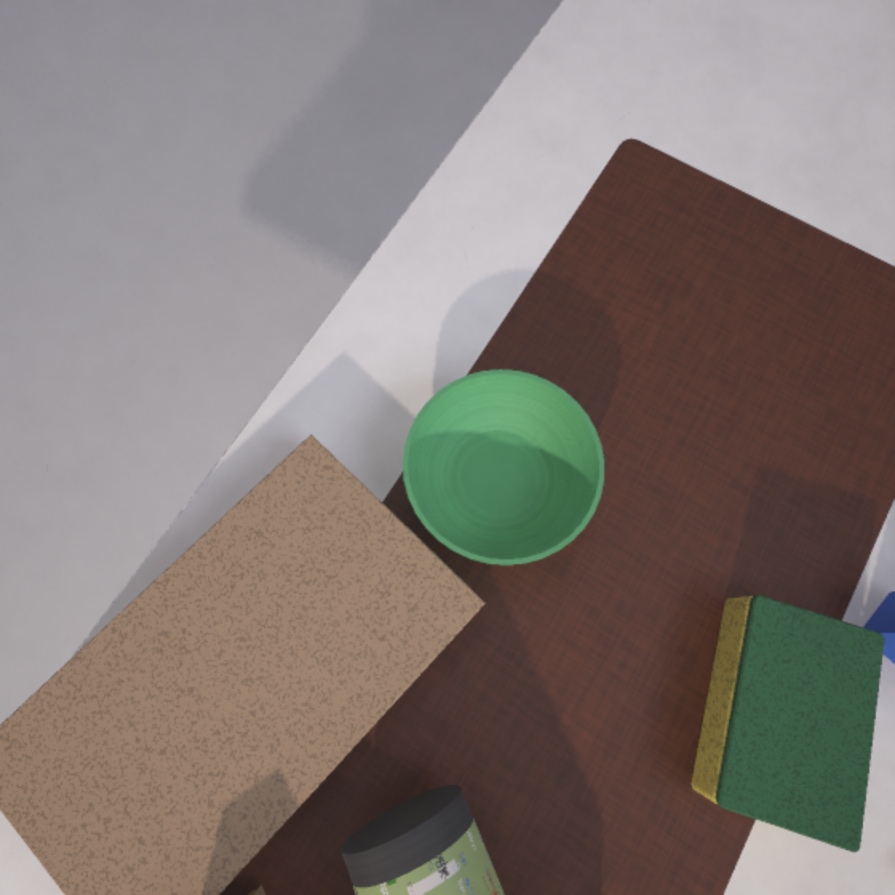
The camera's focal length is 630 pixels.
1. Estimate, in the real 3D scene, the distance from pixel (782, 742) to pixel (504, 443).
About 22.2 cm
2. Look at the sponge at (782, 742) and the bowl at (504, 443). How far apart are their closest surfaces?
About 9.8 cm
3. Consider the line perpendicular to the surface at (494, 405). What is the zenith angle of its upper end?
About 49 deg
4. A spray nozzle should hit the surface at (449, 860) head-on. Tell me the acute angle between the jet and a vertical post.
About 33 deg
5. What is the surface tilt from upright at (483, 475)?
About 90 deg
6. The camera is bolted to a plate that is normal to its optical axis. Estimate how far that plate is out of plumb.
About 74 deg
